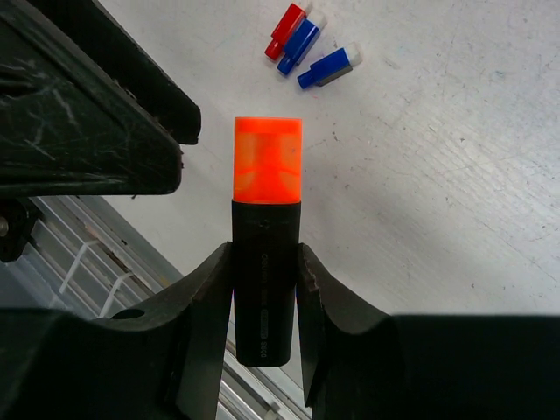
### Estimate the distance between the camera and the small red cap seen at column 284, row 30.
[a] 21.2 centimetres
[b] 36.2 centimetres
a

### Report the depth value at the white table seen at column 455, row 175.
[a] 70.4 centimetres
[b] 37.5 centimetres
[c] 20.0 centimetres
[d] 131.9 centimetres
c

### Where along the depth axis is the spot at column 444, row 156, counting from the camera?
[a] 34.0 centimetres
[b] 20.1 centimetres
b

